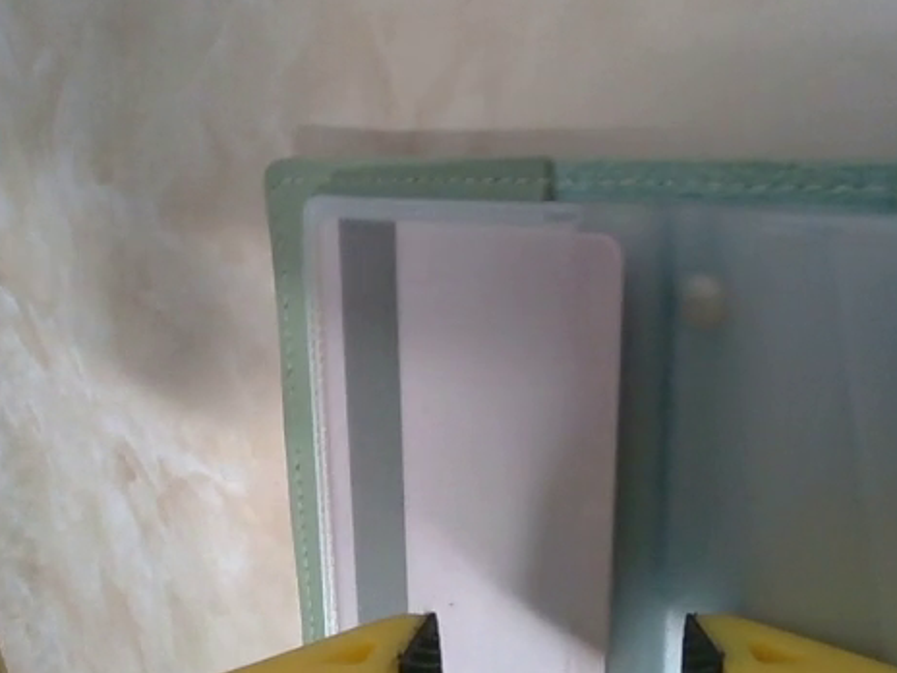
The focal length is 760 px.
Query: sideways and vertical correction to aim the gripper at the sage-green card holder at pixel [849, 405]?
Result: You'd go 3.0 cm to the right and 3.4 cm up.
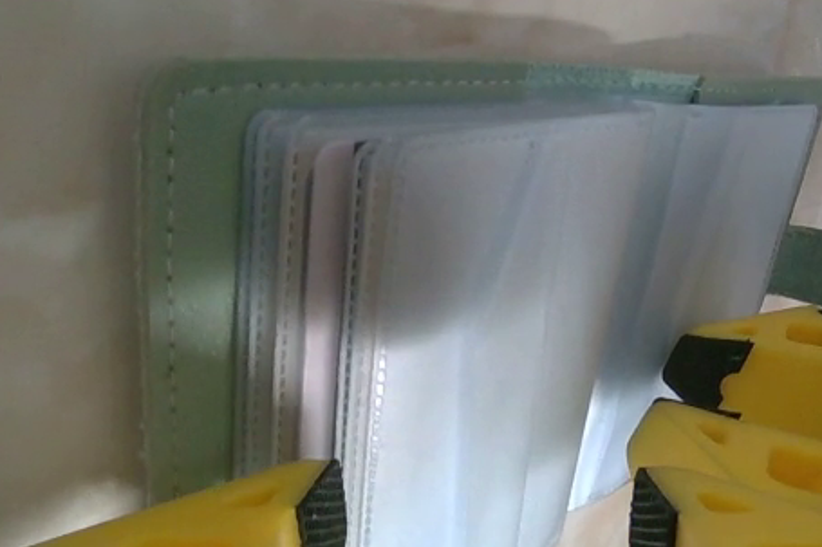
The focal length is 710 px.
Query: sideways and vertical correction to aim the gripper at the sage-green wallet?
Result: You'd go 3.3 cm to the left and 5.0 cm up.
